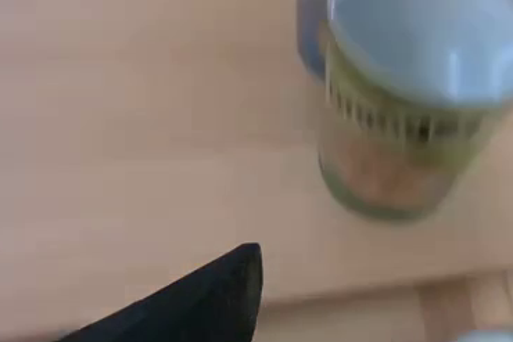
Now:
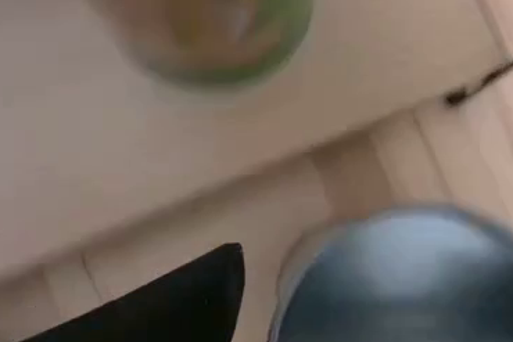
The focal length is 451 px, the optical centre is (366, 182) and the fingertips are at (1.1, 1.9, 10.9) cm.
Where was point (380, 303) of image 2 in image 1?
out of view
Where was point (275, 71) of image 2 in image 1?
[419, 219]
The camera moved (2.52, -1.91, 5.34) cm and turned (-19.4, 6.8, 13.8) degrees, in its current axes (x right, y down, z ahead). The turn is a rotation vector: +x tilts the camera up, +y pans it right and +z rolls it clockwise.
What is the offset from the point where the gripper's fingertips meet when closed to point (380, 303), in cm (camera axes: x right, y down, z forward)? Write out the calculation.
In image 1: out of view, so can't triangulate
Depth by eye: about 10.3 cm
Right of the camera = (x - centre x) * depth / focal length = (380 - 366) * 10.3 / 451 = 0.3 cm
Down from the camera = (y - centre y) * depth / focal length = (303 - 182) * 10.3 / 451 = 2.8 cm
Offset = (right, down, depth) - fingertips = (0.3, 2.8, 10.3) - (1.1, 1.9, 10.9) = (-0.8, 0.9, -0.6) cm
Between the fingers? yes
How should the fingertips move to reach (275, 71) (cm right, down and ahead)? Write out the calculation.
In image 1: (419, 219)
Lens distortion: small
Corrected for the turn = (419, 219) rotated by (19.4, -6.8, -13.8) degrees = (355, 57)
Disparity in x = 355 - 275 = 80 px
Pixels from centre = 355 - 366 = -11 px
Depth = (focal length * move right - pixels from centre * move ahead) / disparity = (451 * 2.52 - (-11) * 5.34) / 80 = (1136.52 - (-58.74)) / 80 = 1195.26 / 80 = 14.9 cm
Right of the camera = (x - centre x) * depth / focal length = (275 - 366) * 14.9 / 451 = -3.0 cm
Down from the camera = (y - centre y) * depth / focal length = (71 - 182) * 14.9 / 451 = -3.7 cm
Offset = (right, down, depth) - fingertips = (-3.0, -3.7, 14.9) - (1.1, 1.9, 10.9) = (-4.1, -5.6, 4.0) cm
Between the fingers? no
